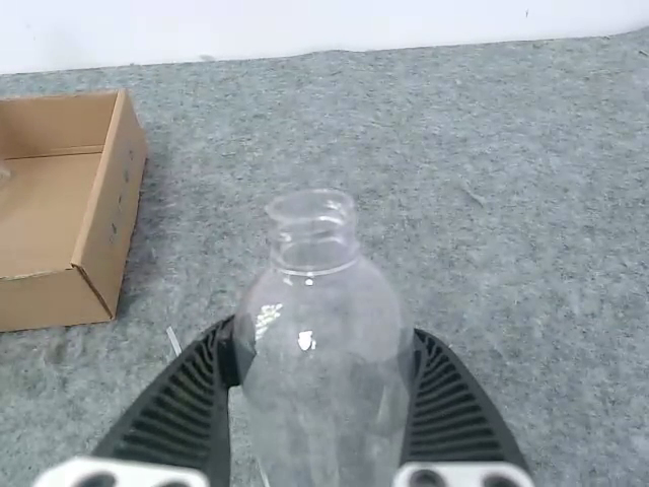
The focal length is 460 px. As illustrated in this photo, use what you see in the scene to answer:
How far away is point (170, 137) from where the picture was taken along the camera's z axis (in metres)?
0.387

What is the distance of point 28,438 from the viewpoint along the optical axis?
22.2 cm

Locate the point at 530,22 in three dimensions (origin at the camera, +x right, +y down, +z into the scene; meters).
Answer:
(0.216, -0.244, 0.504)

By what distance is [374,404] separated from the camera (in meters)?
0.117

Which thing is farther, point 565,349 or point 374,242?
point 374,242

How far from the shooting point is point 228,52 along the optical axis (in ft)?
1.537

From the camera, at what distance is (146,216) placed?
0.324 meters

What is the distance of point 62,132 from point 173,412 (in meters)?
0.323

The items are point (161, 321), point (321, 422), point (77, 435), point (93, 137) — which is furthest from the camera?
point (93, 137)

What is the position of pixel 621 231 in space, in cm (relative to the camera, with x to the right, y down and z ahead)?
(20.2, -0.9, 32.3)

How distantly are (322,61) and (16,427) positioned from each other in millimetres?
404

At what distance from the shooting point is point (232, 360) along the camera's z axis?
0.120m

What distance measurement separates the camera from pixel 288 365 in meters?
0.112

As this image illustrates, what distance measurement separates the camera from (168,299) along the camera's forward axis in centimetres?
27.7

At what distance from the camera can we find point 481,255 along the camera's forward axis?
30.6cm

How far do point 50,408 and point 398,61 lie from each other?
42.5cm

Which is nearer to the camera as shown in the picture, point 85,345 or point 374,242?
point 85,345

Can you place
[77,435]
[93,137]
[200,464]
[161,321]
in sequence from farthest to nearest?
1. [93,137]
2. [161,321]
3. [77,435]
4. [200,464]

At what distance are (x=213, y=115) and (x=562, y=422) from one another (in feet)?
1.152

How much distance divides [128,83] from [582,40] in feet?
1.620

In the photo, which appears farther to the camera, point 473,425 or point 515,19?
point 515,19

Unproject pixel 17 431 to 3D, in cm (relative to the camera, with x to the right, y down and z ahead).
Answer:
(-15.6, 9.2, 22.4)

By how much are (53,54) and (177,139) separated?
176mm
